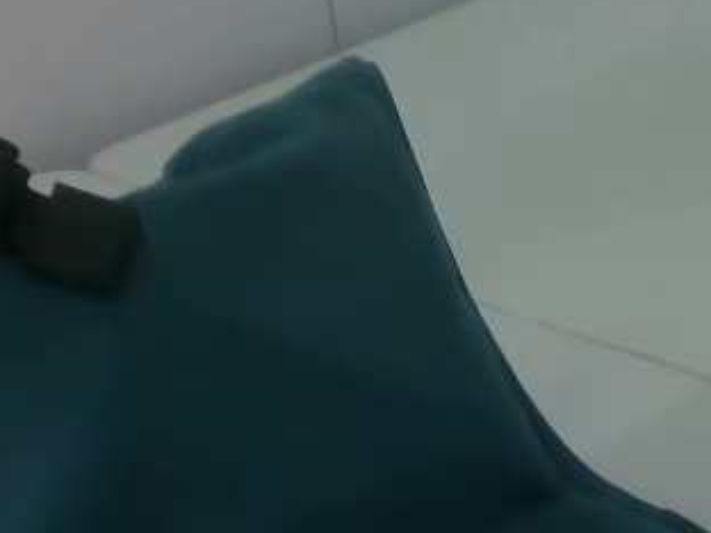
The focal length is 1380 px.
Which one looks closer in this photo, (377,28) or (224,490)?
(224,490)

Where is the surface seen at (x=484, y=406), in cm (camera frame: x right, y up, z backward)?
(3.4, -3.8, -36.8)

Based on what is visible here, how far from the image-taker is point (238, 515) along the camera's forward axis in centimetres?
34.8

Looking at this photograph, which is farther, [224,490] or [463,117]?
[463,117]

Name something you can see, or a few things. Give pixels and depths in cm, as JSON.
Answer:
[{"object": "raised cloth", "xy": [292, 515], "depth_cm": 35.2}]

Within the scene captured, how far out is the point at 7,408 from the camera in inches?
13.01

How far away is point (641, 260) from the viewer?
53.8 centimetres

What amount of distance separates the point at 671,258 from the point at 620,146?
0.12m

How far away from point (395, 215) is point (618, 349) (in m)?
0.15

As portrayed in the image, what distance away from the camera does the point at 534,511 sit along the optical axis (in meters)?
0.37

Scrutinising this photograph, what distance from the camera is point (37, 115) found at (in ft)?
2.56

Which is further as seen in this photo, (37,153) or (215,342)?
(37,153)

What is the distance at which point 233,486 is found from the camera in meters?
0.35

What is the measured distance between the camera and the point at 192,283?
13.65 inches

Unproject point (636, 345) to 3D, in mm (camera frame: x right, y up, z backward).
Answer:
(99, -28, -479)

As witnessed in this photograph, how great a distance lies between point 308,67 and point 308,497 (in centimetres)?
55.6

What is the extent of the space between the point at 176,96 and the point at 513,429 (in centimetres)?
50.2

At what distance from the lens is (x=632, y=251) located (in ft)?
1.79
